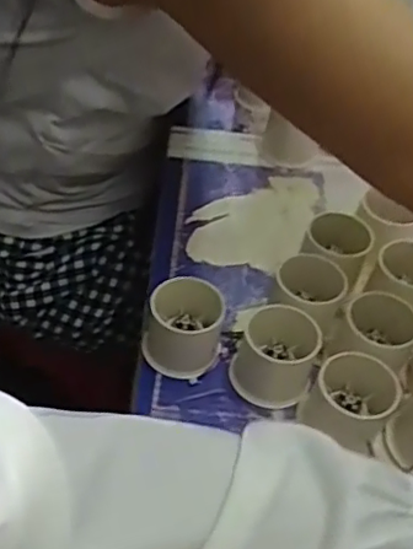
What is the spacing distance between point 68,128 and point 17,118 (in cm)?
4.5

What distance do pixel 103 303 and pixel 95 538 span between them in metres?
0.48

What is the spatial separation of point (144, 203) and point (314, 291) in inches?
11.97

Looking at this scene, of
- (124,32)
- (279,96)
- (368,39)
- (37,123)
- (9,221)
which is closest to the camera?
(368,39)

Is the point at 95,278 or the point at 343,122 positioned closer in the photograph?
the point at 343,122

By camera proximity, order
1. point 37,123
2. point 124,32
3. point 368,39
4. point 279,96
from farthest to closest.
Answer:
point 37,123 → point 124,32 → point 279,96 → point 368,39

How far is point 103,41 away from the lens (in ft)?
1.79

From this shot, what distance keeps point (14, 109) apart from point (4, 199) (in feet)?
0.35

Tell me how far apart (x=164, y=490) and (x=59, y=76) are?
0.40 meters

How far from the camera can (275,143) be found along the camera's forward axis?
66.9 cm

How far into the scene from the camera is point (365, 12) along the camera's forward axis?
40.9 centimetres

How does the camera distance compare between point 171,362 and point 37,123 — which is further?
point 37,123

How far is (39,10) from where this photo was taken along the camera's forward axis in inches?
20.28

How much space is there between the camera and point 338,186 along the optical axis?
67.0cm

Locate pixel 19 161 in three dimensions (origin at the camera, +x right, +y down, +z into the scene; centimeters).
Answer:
(-17.4, -10.3, 63.2)

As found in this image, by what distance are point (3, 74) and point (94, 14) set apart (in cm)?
10.4

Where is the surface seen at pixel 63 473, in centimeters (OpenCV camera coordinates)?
(-5.5, 7.6, 25.3)

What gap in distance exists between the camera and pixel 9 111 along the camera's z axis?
0.61 m

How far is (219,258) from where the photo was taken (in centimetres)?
57.6

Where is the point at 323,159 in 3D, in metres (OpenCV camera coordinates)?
(0.107, -0.106, 0.672)

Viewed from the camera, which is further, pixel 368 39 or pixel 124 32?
pixel 124 32

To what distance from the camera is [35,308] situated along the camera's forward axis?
709 mm

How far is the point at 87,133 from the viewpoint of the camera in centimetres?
64.9
